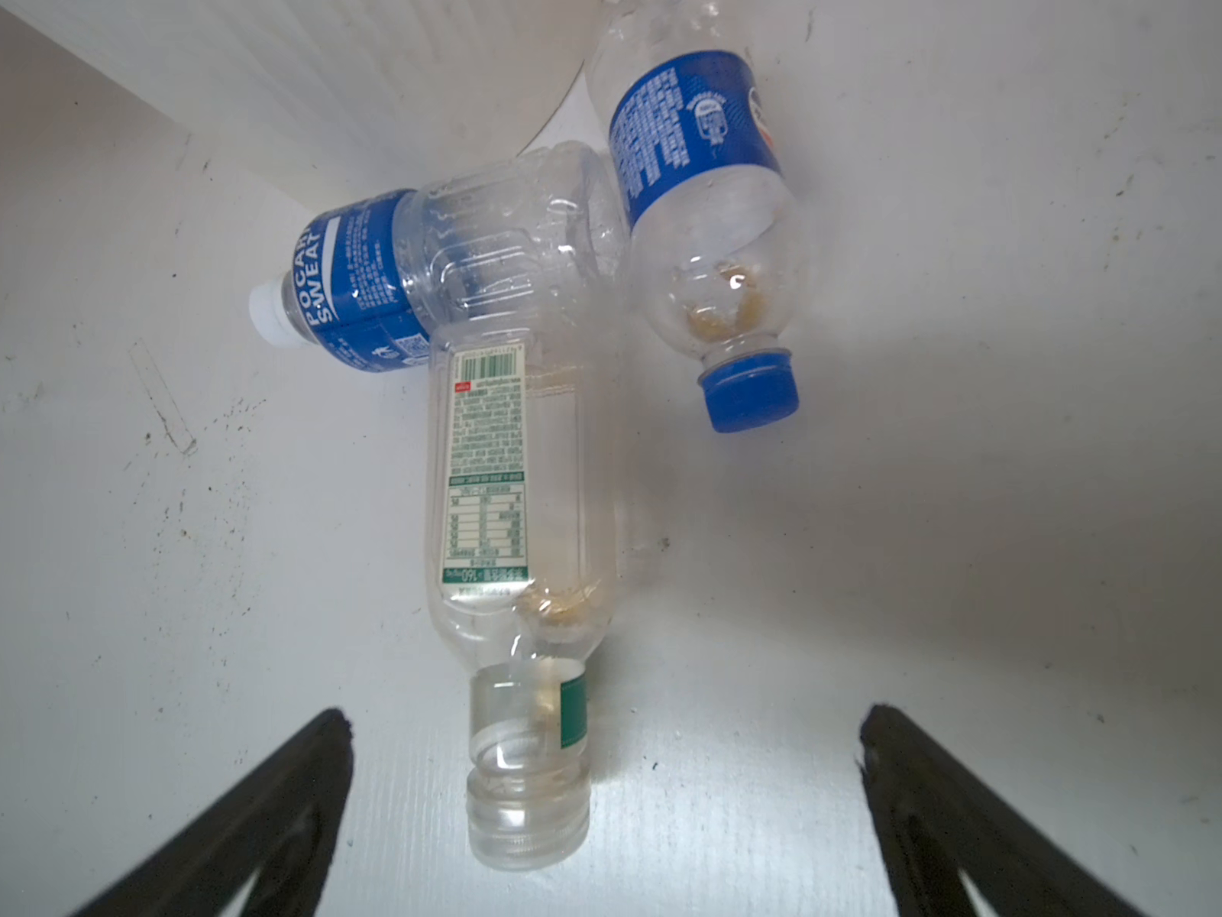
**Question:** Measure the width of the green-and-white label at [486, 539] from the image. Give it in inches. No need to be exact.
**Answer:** about 1 inch

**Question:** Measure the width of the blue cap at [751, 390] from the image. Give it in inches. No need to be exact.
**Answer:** about 1 inch

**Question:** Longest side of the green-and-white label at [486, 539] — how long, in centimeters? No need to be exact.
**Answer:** about 8 centimeters

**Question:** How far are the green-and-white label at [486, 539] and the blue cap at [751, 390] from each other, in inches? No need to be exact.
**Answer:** about 4 inches

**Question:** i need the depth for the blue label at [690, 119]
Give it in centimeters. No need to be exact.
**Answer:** about 17 centimeters

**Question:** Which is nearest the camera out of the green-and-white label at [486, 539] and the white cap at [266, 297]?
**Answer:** the green-and-white label

